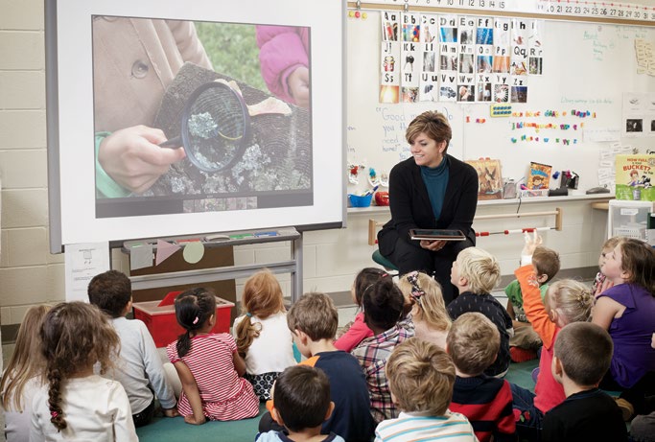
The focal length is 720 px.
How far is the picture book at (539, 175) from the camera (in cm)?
554.7
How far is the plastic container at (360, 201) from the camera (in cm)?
489.8
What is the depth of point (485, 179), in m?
5.348
